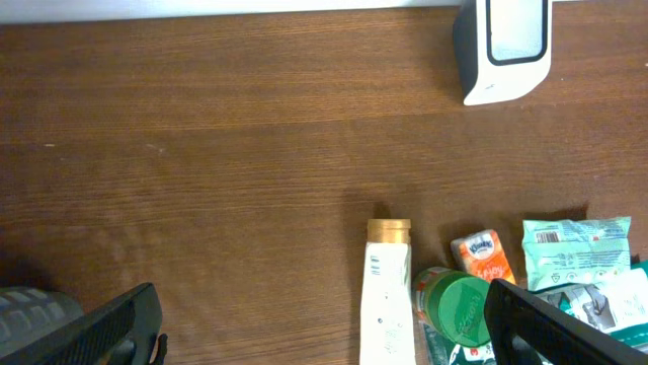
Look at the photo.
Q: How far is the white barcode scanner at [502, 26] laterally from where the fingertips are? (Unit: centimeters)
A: 19.5 cm to the right
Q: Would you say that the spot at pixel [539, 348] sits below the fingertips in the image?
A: yes
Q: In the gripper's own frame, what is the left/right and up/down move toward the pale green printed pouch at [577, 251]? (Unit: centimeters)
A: 29.6 cm to the right and 16.8 cm down
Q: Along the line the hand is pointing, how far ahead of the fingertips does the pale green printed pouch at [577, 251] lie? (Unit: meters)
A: 0.237 m
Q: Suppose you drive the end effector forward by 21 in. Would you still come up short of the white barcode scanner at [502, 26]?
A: no
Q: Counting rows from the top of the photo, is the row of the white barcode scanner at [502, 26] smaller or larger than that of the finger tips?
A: smaller
